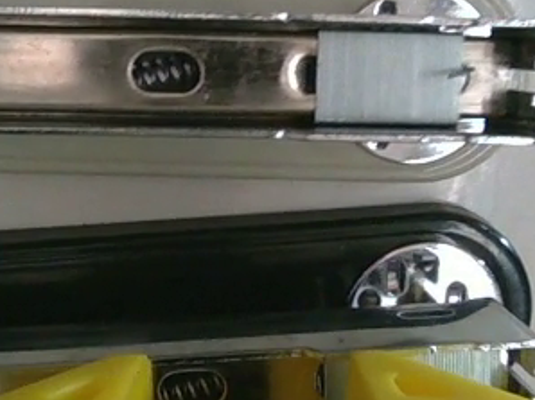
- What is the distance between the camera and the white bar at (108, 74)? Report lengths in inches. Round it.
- Close to 4 inches.
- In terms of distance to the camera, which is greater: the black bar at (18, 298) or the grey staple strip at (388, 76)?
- The black bar sits farther back.
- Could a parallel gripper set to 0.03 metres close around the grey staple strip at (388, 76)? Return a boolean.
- true
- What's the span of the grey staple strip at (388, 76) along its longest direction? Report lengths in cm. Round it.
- Approximately 2 centimetres.
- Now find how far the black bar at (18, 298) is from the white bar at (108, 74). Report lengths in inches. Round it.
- About 2 inches.
